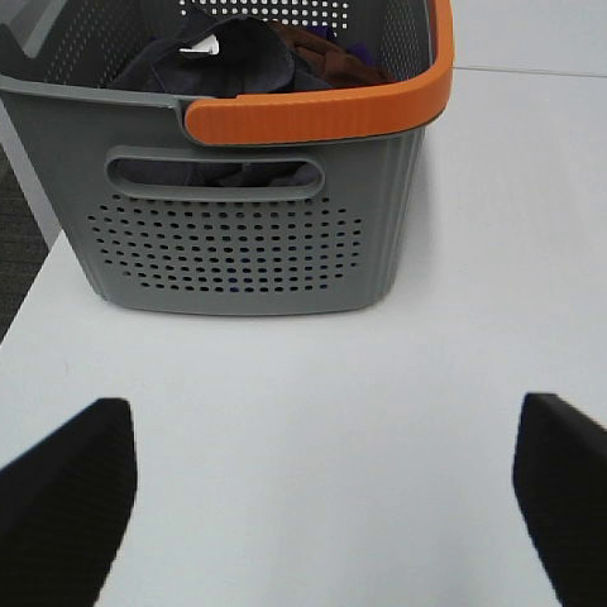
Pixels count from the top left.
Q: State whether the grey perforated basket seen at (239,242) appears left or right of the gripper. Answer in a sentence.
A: The answer is left.
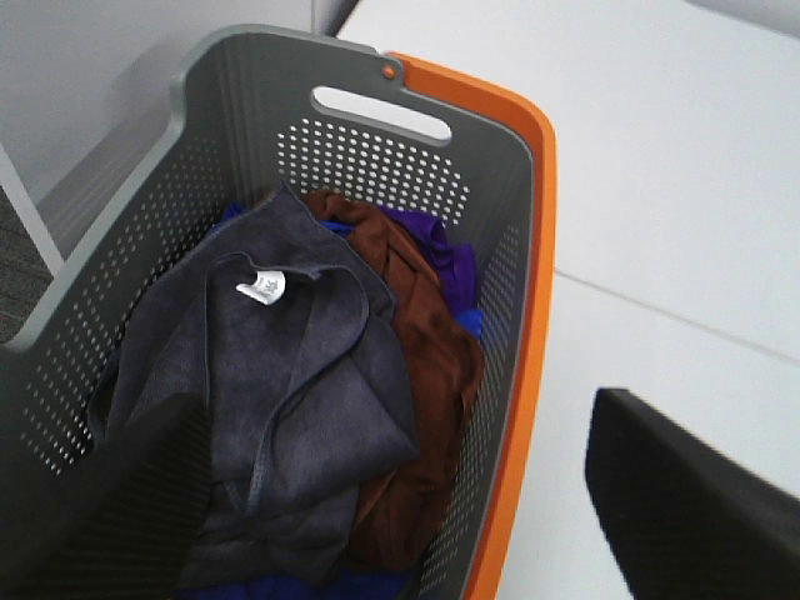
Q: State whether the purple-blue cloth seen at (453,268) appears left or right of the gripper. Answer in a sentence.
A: The answer is right.
